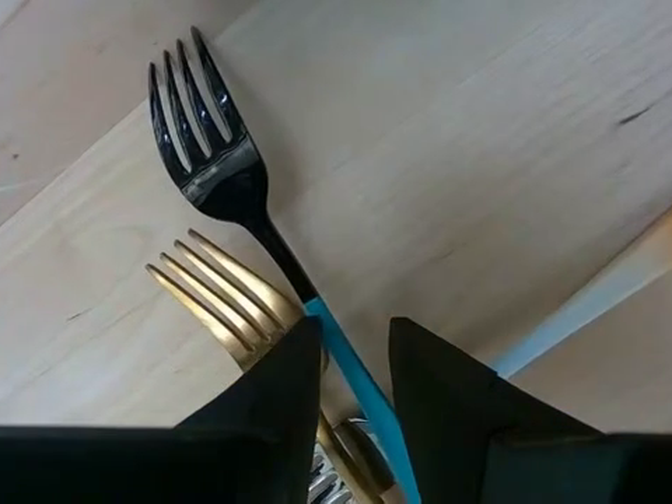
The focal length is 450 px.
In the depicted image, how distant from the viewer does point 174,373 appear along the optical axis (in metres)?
0.128

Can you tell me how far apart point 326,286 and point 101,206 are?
2.77 inches

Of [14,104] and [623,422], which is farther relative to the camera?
[14,104]

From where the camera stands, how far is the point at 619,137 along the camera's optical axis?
101mm

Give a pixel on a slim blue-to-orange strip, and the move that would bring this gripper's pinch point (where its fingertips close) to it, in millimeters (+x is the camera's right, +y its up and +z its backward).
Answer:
[643, 266], offset (63, 17, 8)

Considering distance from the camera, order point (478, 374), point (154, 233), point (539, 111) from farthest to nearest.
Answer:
point (154, 233) > point (539, 111) > point (478, 374)

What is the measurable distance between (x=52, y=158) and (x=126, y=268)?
0.040m

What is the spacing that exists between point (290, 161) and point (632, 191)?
7.8cm

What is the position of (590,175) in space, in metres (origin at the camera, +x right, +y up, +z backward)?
(0.056, 0.017, -0.103)

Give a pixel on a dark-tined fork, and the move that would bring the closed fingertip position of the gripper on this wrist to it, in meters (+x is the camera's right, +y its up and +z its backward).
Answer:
(209, 140), offset (-0.035, 0.047, 0.001)

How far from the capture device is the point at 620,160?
101 mm

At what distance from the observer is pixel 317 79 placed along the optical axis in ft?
0.369

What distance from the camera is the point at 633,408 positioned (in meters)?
0.105

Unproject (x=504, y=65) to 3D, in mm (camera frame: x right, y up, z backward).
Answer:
(38, 42, -104)

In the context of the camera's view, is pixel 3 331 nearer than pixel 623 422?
No

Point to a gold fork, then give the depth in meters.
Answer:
(214, 291), 0.119 meters

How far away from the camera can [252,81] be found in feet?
0.380

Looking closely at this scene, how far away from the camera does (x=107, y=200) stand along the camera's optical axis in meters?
0.127

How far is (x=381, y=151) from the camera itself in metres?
0.111

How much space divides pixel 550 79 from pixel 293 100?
0.059 metres
